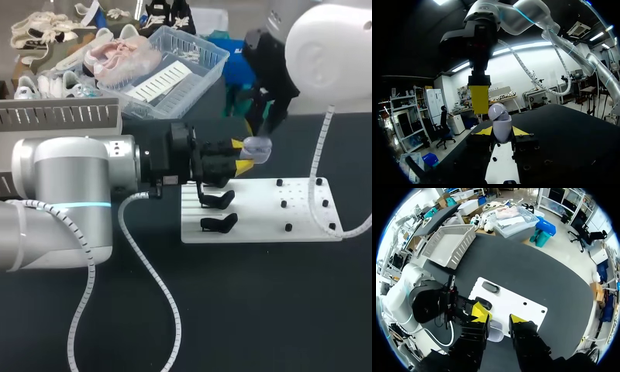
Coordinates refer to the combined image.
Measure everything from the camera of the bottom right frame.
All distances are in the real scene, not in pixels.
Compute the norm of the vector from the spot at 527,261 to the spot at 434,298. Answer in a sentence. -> A straight line from the spot at 527,261 to the spot at 434,298 would be 13.3 inches long.
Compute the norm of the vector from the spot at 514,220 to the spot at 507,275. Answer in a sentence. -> A straight line from the spot at 514,220 to the spot at 507,275 would be 21.4 inches long.
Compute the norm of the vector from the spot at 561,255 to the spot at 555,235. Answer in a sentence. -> A straight line from the spot at 561,255 to the spot at 555,235 would be 21.8 inches long.
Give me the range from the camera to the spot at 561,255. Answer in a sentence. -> Relative to the camera, the spot at 561,255 sits at a depth of 43.5 inches.
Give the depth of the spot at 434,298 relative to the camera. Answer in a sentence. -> In this image, the depth of the spot at 434,298 is roughly 4.7 inches.
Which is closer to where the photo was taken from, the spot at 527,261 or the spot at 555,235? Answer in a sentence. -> From the camera's viewpoint, the closer of the spot at 527,261 and the spot at 555,235 is the spot at 527,261.
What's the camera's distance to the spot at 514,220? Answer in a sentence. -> From where the picture was taken, the spot at 514,220 is about 20.2 inches away.
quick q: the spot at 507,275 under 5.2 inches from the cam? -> no
